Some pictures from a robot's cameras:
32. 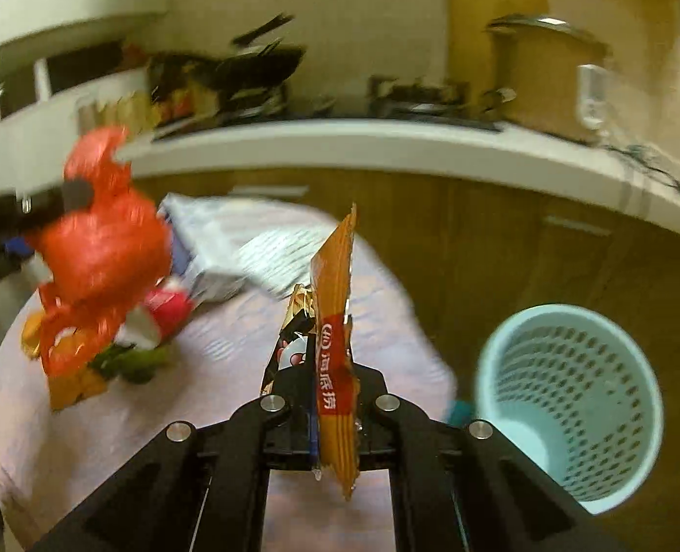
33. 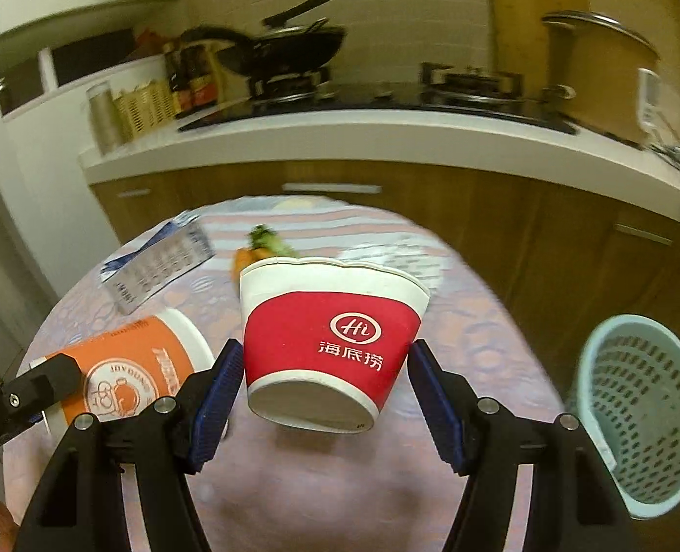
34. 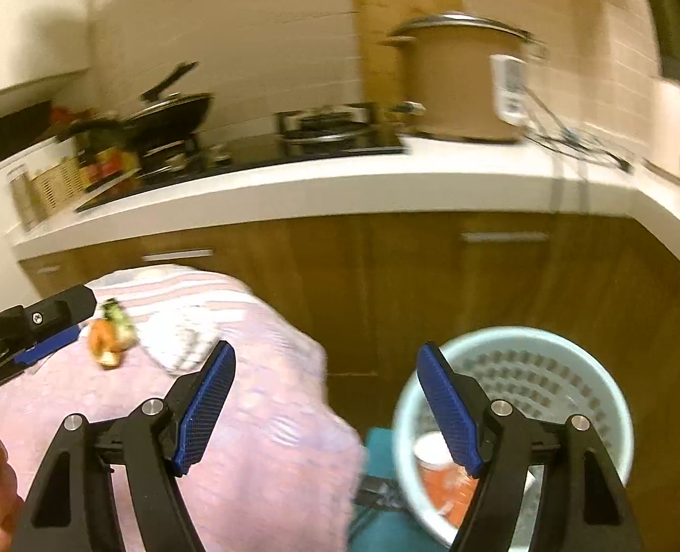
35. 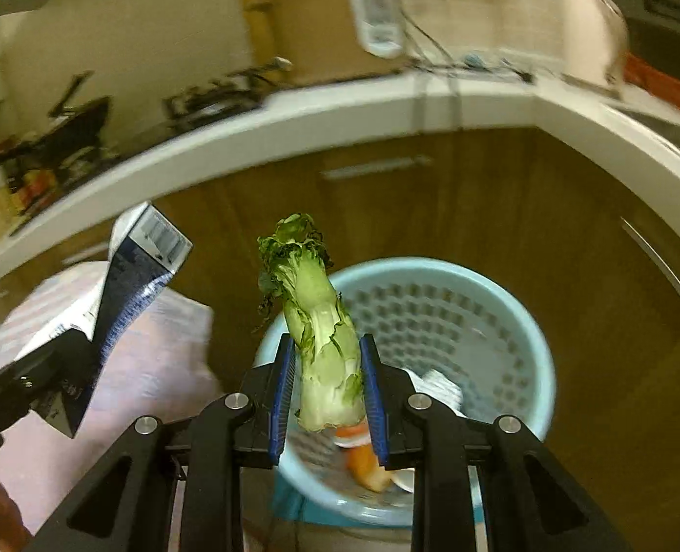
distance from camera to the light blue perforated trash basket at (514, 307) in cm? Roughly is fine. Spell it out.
Twenty-six centimetres
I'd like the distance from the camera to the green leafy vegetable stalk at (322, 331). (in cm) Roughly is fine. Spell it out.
Eleven centimetres
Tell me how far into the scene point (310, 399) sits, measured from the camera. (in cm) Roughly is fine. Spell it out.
Ten centimetres
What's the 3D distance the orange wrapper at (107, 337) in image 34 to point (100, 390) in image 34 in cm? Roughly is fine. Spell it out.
Six centimetres
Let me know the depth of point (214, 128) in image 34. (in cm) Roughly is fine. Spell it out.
Eighty-four centimetres
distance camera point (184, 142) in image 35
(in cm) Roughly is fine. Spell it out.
Thirty-three centimetres
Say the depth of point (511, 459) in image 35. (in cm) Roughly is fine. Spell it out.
Five centimetres
